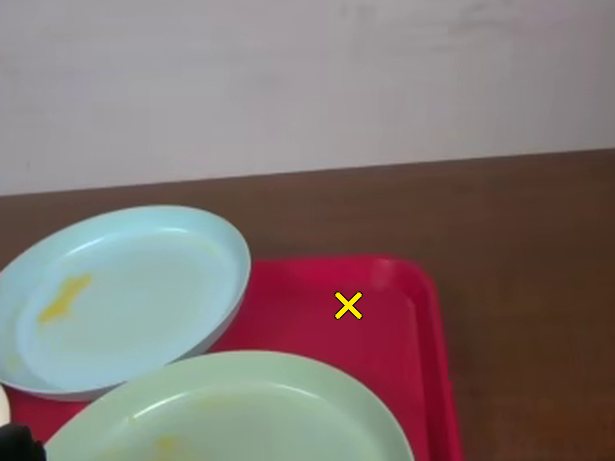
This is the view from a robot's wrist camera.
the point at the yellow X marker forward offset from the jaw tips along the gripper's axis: 0.29 m.
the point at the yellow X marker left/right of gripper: Right.
